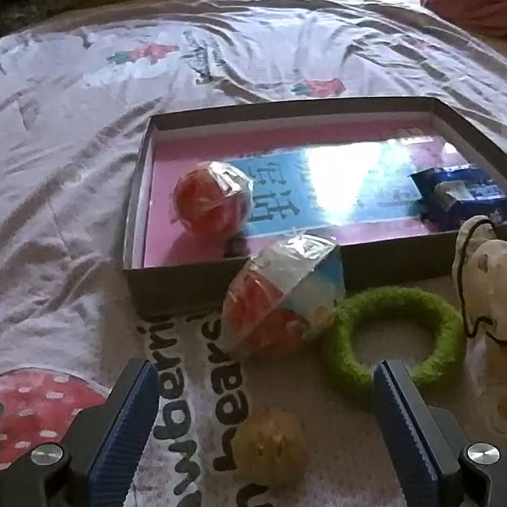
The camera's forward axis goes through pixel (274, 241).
1. What are the camera-frame x, y, z coordinates of the blue packet, in cm? The axes are x right, y up, z backward.
(14.0, 4.3, -29.5)
2. Compute the position of the wrapped red ball relative to the camera in cm. Axis convention: x right, y up, z backward.
(-3.6, 3.2, -26.1)
